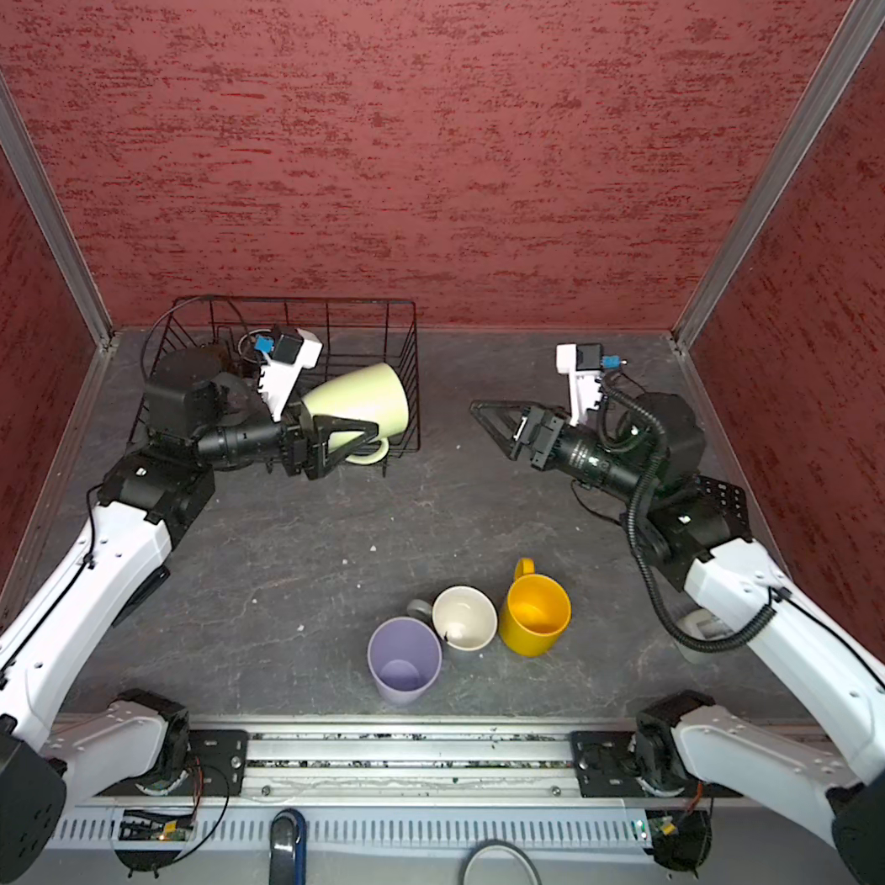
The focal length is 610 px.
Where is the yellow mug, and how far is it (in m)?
(535, 612), 0.864 m
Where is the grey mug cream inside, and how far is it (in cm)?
(467, 616), 85.9 cm
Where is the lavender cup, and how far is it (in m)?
(404, 658), 0.831 m
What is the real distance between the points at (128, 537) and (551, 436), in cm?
41.8
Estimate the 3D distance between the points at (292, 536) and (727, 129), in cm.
93.1
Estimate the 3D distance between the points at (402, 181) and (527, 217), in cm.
23.5
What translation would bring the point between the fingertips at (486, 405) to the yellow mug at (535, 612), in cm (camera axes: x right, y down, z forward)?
9.7, 29.6, 14.1
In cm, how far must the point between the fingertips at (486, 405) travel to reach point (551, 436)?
10.5
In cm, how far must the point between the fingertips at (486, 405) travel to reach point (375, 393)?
14.7
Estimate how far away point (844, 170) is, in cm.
87.7
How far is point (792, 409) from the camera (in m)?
0.970
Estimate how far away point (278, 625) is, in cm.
86.6
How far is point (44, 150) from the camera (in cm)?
97.5
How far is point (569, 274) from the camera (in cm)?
116.4
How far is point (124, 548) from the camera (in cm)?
49.5
